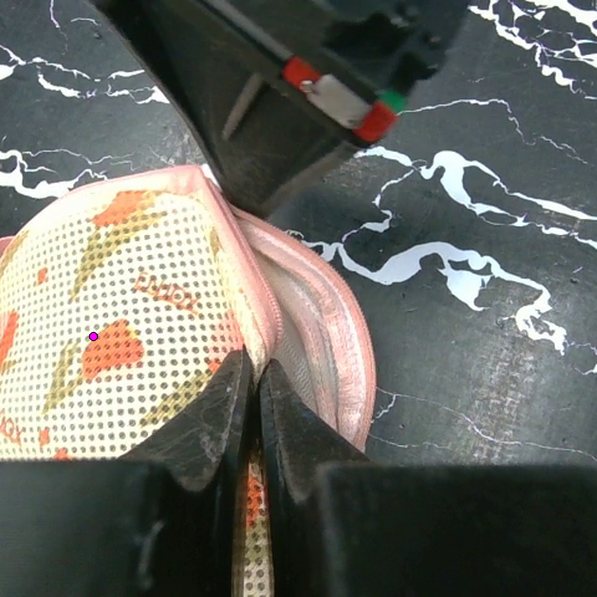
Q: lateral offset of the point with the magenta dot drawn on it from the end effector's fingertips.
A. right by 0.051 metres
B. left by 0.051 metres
B
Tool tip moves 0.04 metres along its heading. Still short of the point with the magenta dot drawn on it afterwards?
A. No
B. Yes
A
